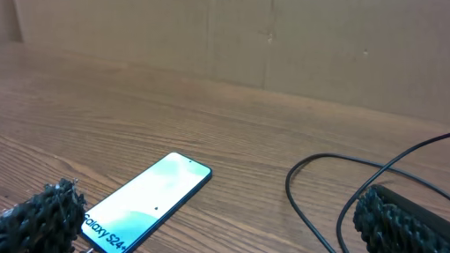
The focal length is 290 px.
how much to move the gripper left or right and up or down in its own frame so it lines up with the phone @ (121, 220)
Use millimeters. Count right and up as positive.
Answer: [-112, -178]
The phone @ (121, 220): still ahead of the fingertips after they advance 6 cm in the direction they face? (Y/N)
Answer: Y
